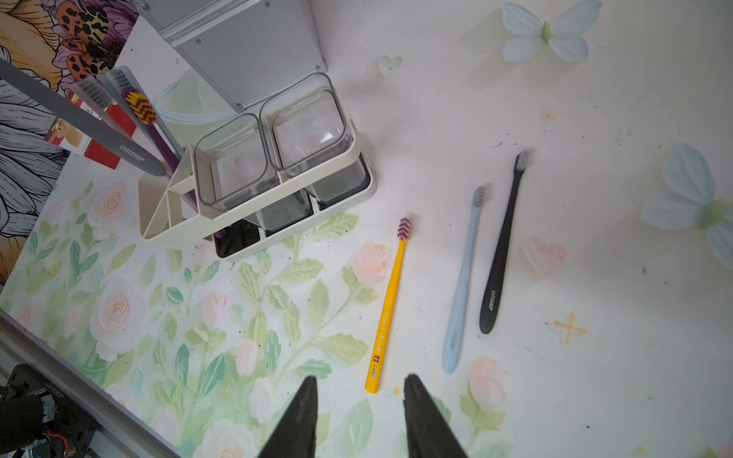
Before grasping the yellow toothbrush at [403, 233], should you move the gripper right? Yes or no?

yes

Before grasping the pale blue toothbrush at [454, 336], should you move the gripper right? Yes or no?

yes

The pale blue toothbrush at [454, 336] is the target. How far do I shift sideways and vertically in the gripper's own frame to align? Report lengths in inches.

right: 3.7 in; down: 4.3 in

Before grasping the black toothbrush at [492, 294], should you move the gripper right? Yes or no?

yes

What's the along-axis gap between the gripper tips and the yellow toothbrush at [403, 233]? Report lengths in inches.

approx. 7.8 in

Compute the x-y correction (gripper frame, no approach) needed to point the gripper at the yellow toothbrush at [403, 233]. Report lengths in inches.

right: 1.8 in; down: 1.4 in

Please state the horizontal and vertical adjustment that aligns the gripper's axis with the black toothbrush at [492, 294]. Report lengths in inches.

right: 5.2 in; down: 2.9 in

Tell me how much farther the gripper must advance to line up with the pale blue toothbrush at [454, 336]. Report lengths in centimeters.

approx. 13.0 cm

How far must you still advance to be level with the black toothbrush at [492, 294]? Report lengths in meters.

approx. 0.147 m

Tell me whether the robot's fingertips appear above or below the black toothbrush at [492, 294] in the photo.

below

